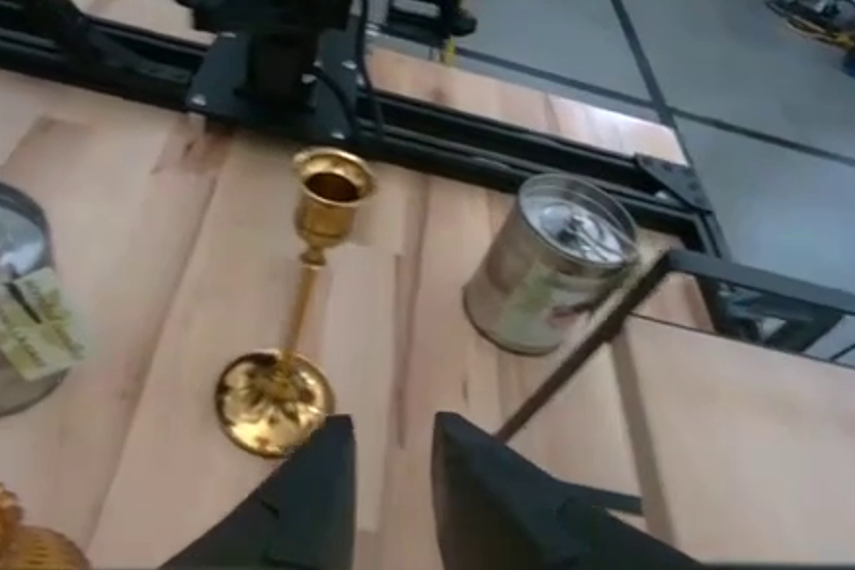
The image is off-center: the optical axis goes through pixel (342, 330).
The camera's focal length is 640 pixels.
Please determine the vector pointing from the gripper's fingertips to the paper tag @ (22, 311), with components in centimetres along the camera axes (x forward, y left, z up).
14.8, 13.9, 2.7
